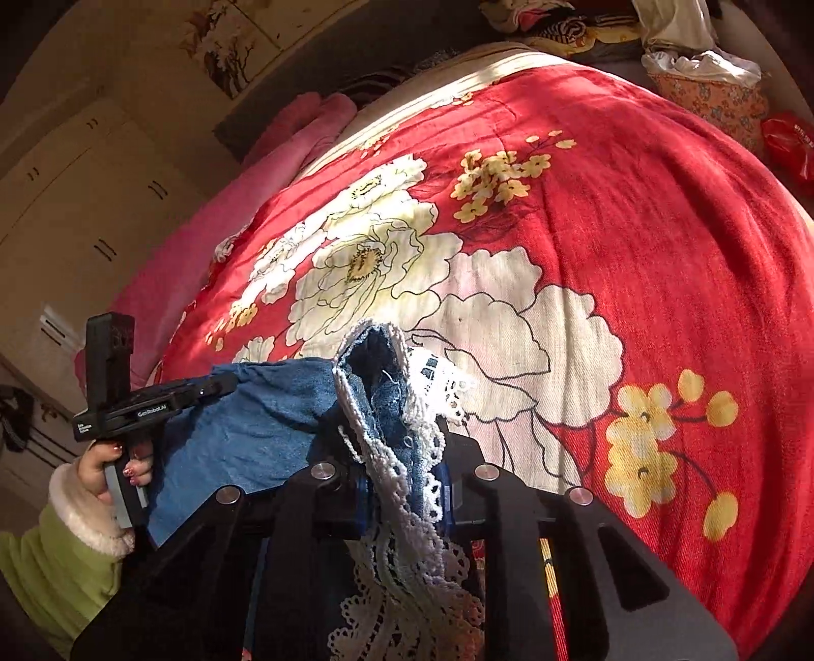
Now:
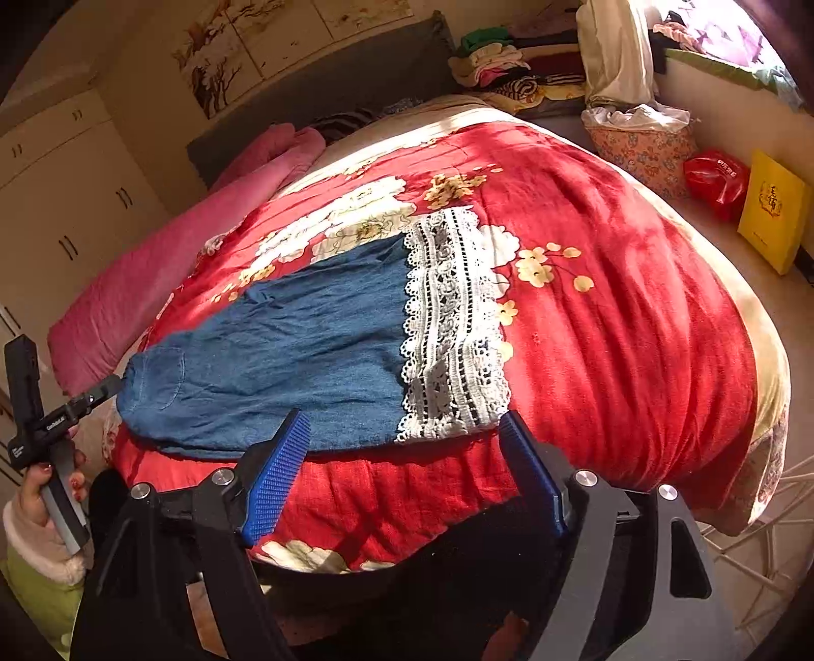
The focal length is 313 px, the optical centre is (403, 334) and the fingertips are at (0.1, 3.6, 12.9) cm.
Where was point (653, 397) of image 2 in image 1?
out of view
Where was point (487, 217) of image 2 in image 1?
[557, 265]
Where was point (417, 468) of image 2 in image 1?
out of view
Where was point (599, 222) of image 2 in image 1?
[771, 313]
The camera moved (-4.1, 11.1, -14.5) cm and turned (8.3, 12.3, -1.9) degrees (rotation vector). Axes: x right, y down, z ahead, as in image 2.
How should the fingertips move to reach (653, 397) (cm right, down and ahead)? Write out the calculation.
Same point in image 1: out of view, so can't triangulate
Depth by eye: about 14.2 cm
Right of the camera: about 15.1 cm
Down from the camera: about 3.8 cm
Offset = (right, down, depth) - fingertips = (15.1, 3.8, 14.2) - (0.1, 3.6, 12.9) = (15.0, 0.2, 1.3) cm
Between the fingers? no
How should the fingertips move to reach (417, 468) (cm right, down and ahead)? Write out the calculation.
Same point in image 1: out of view, so can't triangulate
Depth by eye: about 17.9 cm
Right of the camera: about 0.8 cm
Down from the camera: about 8.2 cm
Offset = (right, down, depth) - fingertips = (0.8, 8.2, 17.9) - (0.1, 3.6, 12.9) = (0.7, 4.6, 5.0) cm
Between the fingers? no
